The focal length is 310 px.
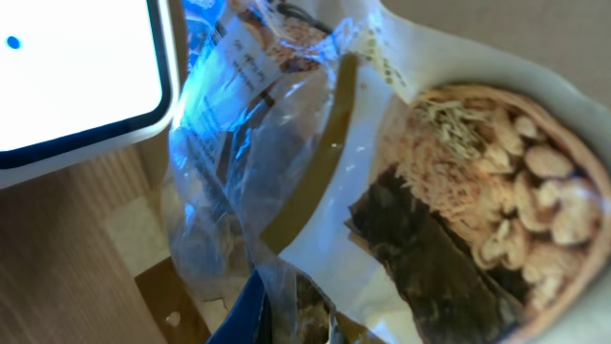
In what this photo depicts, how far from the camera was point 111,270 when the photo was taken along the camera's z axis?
23.9 cm

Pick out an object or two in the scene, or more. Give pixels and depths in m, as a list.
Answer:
- white scanner (77, 66): 0.117 m

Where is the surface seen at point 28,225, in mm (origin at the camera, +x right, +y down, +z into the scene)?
(-158, 32, 176)

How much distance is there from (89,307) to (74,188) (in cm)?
9.0

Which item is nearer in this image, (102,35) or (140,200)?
(102,35)

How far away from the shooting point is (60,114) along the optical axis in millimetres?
116

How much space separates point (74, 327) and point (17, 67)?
0.192 metres

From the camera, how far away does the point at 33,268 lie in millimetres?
182

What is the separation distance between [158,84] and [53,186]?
108 millimetres

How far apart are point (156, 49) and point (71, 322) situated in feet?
0.644

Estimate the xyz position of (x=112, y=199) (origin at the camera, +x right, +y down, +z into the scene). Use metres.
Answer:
(-0.144, 0.022, 0.233)

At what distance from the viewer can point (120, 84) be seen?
0.132 meters

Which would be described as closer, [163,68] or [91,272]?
[163,68]

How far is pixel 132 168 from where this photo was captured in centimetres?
25.0

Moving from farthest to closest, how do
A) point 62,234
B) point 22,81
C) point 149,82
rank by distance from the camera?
point 62,234 > point 149,82 > point 22,81

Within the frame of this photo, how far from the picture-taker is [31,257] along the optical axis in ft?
0.590

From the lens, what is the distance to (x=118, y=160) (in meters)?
0.235

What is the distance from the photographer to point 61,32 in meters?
0.110
